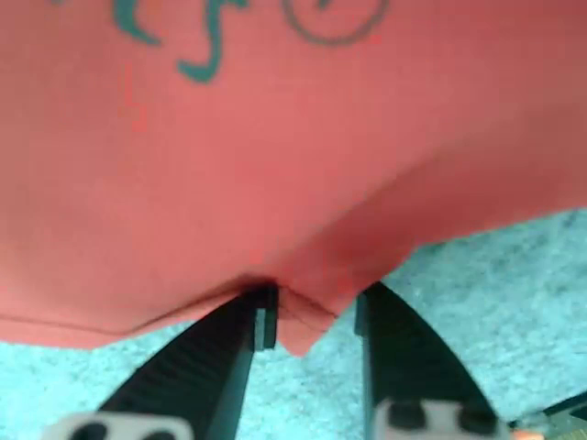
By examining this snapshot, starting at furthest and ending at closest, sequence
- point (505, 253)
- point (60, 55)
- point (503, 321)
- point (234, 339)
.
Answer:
point (503, 321), point (505, 253), point (234, 339), point (60, 55)

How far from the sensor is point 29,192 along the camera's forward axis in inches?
3.55

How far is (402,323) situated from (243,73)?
6.9 cm

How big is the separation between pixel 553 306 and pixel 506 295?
0.02 meters

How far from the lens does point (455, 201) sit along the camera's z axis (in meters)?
0.10

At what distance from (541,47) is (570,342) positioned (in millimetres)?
129

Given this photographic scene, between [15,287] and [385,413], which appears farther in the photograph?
[15,287]

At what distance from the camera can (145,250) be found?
0.10 m

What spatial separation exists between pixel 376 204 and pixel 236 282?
0.04 m

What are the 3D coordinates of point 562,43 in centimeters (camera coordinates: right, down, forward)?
(5.4, -3.5, 8.2)

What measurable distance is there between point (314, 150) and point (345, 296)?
4.8 cm

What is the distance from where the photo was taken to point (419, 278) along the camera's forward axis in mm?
124

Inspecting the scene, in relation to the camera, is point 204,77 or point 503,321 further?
point 503,321

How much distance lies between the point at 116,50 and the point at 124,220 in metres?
0.04

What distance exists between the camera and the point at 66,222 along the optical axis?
0.09m

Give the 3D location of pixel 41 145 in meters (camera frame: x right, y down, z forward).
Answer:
(-0.049, -0.015, 0.082)

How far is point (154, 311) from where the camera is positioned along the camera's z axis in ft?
0.39

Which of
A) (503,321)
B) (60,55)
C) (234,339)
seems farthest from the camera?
(503,321)

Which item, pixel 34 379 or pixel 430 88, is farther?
pixel 34 379

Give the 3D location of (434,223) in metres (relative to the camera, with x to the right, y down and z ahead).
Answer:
(0.037, 0.001, 0.109)

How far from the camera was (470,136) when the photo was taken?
0.09 m

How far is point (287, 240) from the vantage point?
108 mm

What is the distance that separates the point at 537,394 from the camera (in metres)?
0.19
